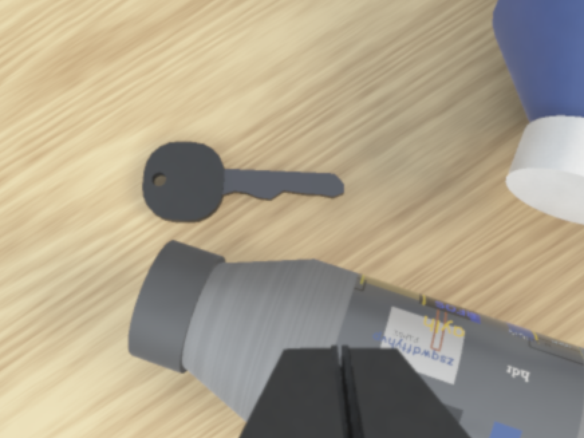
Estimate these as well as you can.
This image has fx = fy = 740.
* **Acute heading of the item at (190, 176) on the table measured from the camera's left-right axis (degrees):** 3°
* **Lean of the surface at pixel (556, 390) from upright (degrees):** 69°
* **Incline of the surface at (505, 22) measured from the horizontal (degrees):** 88°
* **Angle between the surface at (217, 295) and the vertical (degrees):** 63°
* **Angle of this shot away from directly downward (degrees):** 14°
